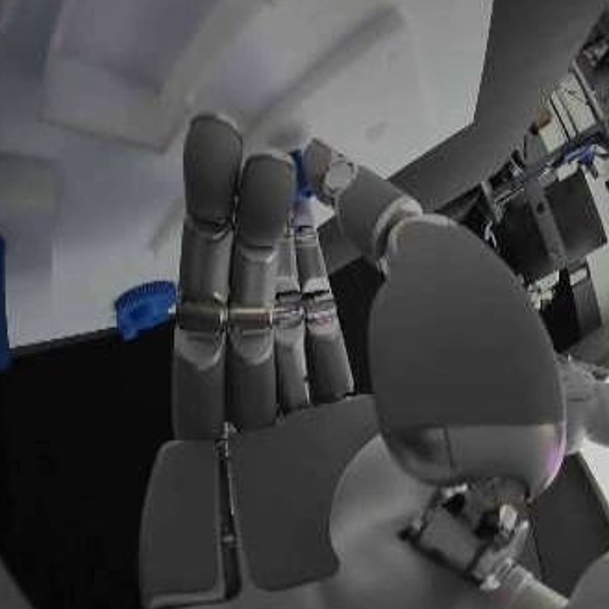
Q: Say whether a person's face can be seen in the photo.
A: No, there is no person's face in the photo.
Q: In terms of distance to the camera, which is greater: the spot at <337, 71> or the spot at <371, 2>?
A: the spot at <337, 71>
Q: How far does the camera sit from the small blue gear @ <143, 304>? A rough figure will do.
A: 21 cm
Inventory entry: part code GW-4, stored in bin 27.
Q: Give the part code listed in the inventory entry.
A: GW-4
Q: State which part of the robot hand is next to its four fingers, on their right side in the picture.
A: The thumb is next to the fingers, on their right.
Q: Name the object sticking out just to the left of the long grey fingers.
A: It is a blue toothed part that looks like a gear.
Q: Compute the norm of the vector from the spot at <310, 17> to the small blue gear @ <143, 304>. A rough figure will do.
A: 22 cm
